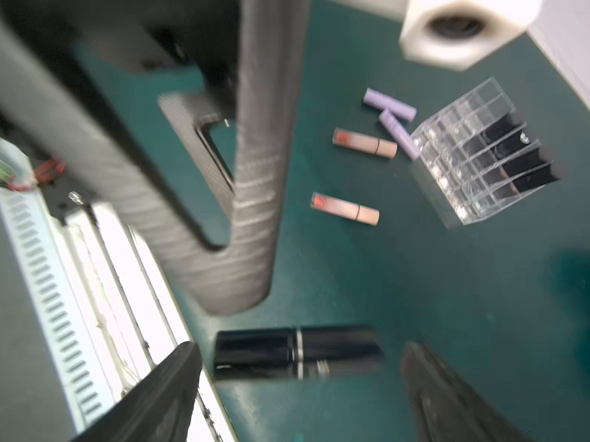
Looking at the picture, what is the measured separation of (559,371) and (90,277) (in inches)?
24.07

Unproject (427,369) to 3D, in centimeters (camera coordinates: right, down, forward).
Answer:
(4.2, 4.5, 8.0)

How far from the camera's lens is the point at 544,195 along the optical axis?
0.386 metres

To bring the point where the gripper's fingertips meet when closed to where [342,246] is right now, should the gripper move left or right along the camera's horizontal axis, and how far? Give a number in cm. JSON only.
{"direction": "right", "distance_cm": 6.3}

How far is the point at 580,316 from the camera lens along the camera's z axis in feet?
1.147

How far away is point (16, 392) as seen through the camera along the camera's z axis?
0.269 m

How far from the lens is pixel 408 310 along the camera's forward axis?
12.93 inches

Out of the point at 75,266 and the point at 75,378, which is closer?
the point at 75,378

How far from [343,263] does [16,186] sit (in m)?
0.423

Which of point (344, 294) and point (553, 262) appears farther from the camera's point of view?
point (553, 262)

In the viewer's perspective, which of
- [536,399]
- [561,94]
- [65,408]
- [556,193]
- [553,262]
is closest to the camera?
[65,408]

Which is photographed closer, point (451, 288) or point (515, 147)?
point (515, 147)

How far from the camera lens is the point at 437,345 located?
323 millimetres

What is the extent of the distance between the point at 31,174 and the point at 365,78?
19.04 inches

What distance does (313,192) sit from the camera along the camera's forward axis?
1.145ft

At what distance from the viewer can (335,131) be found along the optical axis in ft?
1.194

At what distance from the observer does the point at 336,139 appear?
1.189ft

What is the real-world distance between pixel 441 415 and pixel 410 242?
0.299 meters

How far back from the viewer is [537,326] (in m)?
0.341

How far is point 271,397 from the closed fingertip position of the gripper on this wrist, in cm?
24.4

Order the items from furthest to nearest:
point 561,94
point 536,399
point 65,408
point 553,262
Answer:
1. point 561,94
2. point 553,262
3. point 536,399
4. point 65,408

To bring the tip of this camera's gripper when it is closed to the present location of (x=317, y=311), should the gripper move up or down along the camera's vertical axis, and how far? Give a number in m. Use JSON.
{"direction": "down", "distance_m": 0.058}

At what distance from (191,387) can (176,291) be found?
243 millimetres

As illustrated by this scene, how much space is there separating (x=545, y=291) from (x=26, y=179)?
71.2 centimetres

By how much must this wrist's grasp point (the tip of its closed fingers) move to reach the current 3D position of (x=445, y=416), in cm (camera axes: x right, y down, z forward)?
(4.2, 0.4, -2.3)

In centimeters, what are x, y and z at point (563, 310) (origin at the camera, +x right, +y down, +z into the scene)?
(38.1, 11.9, 34.9)

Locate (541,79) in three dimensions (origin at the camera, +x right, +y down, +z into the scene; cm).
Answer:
(44.7, -24.1, 43.9)
